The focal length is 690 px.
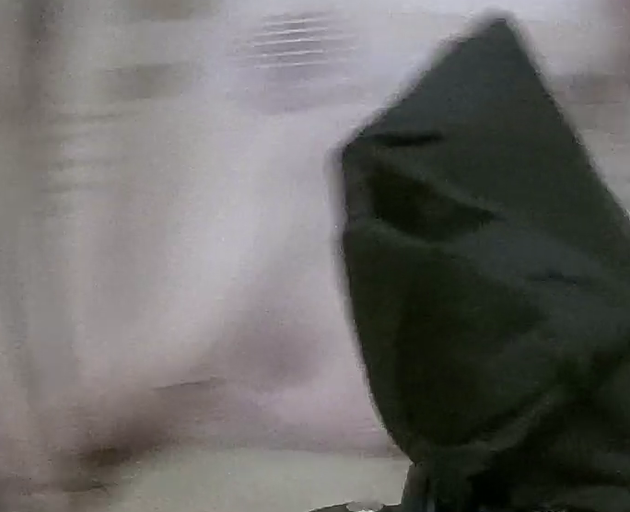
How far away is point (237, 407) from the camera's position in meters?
0.59

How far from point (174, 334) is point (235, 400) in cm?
8.1

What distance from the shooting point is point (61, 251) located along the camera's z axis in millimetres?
515

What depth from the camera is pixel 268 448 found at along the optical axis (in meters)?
0.57

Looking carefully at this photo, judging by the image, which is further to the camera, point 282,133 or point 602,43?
point 282,133

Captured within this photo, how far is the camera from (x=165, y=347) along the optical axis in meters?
0.56

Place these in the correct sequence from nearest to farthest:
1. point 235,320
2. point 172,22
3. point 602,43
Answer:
point 602,43 → point 172,22 → point 235,320

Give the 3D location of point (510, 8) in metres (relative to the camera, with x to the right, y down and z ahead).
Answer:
(0.131, -0.177, 0.447)

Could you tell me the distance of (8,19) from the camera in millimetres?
467

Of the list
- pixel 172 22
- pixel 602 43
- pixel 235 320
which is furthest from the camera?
pixel 235 320

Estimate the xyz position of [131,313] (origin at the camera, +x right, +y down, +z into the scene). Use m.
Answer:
(-0.151, 0.044, 0.543)

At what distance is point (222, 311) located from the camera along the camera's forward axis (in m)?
0.56

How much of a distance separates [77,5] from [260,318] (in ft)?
0.94

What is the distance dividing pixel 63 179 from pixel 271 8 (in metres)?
0.20

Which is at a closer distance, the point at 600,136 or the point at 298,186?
the point at 600,136

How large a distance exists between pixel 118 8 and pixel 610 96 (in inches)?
13.63

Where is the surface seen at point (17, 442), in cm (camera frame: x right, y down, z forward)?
(-29.1, 16.6, 59.2)

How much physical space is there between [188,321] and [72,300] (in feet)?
0.32

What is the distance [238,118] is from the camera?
51.1 centimetres

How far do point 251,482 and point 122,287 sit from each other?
0.19 m

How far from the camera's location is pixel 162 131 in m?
0.50

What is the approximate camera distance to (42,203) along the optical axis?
50.3 centimetres

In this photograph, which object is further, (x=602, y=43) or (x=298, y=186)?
(x=298, y=186)
